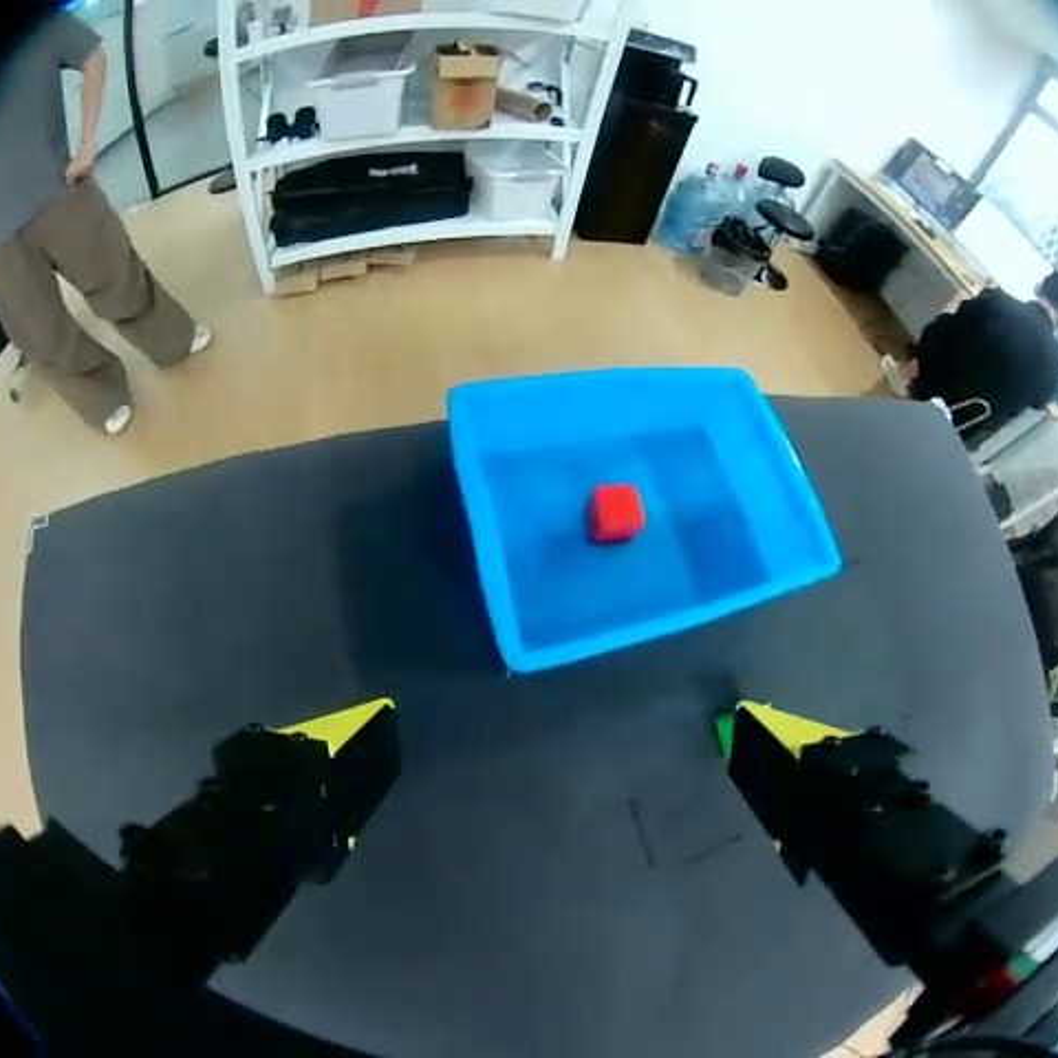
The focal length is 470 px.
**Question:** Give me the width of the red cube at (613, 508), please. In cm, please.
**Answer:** About 4 cm, judging by the image.

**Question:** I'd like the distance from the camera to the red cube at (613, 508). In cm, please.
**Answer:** About 29 cm from the camera.

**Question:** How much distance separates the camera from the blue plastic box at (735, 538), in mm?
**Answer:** It's about 340 mm away.

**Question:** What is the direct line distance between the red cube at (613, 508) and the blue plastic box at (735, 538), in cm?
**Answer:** They're about 11 cm apart.

